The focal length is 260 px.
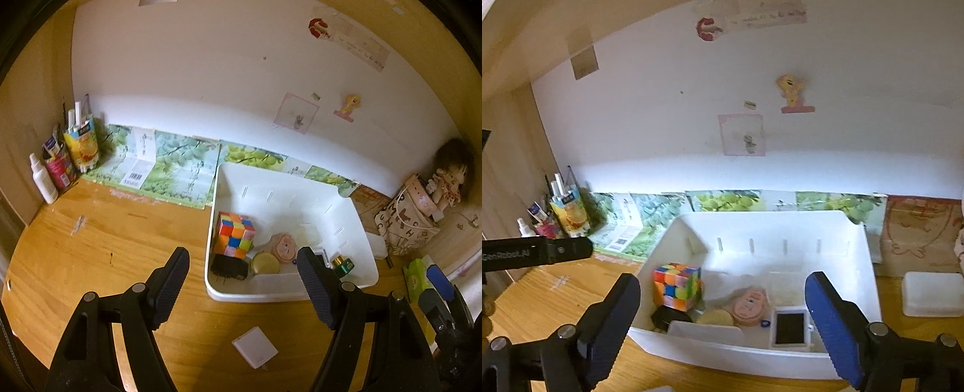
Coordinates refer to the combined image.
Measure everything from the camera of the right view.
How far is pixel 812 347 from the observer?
26.4 centimetres

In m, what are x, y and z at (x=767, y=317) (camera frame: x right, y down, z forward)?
(0.062, 0.168, 0.338)

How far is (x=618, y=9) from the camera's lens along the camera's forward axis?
0.30 m

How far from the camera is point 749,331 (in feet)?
1.07

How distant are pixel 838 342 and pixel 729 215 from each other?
369 millimetres

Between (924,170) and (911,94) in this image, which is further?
(924,170)

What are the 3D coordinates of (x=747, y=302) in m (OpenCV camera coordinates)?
(0.036, 0.151, 0.354)

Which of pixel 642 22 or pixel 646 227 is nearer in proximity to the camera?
pixel 642 22

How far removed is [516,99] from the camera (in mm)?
502

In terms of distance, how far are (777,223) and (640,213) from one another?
336mm

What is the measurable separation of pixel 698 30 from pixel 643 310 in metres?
0.43

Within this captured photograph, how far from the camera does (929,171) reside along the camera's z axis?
12.61 inches

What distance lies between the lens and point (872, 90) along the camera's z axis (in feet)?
1.00

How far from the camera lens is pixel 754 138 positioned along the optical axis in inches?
16.32

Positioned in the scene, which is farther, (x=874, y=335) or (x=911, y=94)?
(x=911, y=94)

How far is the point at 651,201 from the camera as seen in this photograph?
1.861 ft

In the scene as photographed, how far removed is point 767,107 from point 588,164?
0.46 m
